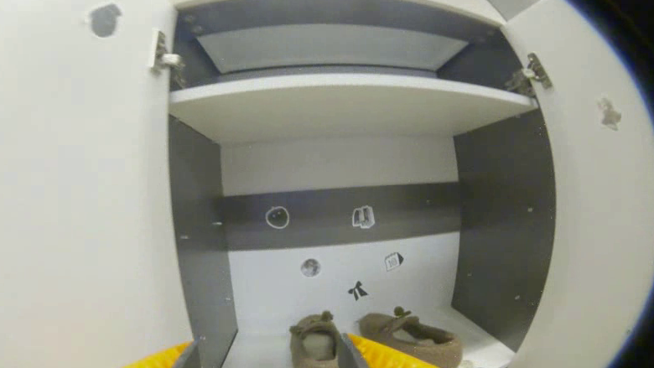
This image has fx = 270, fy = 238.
Prompt: Quick sanity check: the spot at pixel 337,33 more than 20cm out from the camera?
Response: yes

Prompt: Depth-wise, which is further back, the spot at pixel 230,245 or the spot at pixel 203,103?
Response: That would be the spot at pixel 230,245.

Prompt: Camera-to-spot at pixel 422,173 range? No need to be exact.
Response: Roughly 52cm.

Prompt: Estimate depth: the spot at pixel 367,194. No need to be exact.
Response: Estimated at 50cm.

Prompt: Estimate the distance between the camera and the spot at pixel 349,184. No need to be exact.
Response: That's 50cm.

Prompt: Tell me how far into the scene the spot at pixel 458,236 sits, measured from the camera. No need to be exact.
Response: Approximately 53cm.

Prompt: distance the spot at pixel 337,33 and the spot at pixel 422,173
No need to be exact.
Response: Around 33cm.

